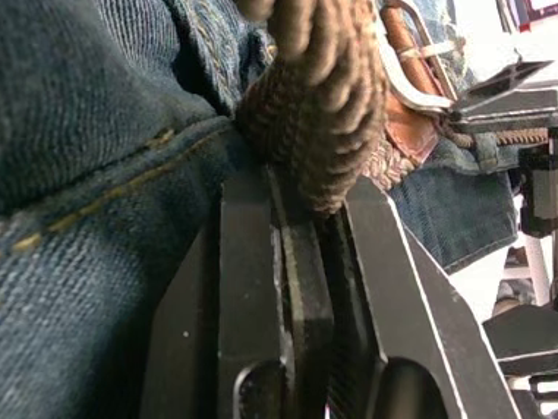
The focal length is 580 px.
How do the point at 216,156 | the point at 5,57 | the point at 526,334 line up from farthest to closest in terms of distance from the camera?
the point at 526,334 > the point at 216,156 > the point at 5,57

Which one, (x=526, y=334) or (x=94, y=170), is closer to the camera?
(x=94, y=170)

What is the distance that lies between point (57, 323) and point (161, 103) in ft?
0.133

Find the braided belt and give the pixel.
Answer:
(305, 101)

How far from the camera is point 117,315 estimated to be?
78mm

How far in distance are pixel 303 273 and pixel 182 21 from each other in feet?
0.210

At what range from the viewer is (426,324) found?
0.064 meters

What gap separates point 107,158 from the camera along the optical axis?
7.9 centimetres

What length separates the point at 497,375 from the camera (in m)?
0.063

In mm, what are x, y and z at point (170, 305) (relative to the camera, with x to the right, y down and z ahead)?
(-12, 11, 65)

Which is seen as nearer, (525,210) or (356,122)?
(356,122)

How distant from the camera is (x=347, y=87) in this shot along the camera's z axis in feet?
0.199

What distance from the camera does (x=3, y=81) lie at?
0.060 m

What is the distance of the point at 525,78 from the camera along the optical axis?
0.565ft

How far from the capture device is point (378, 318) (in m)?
0.062

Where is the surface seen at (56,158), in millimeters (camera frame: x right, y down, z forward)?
(-28, -6, 70)
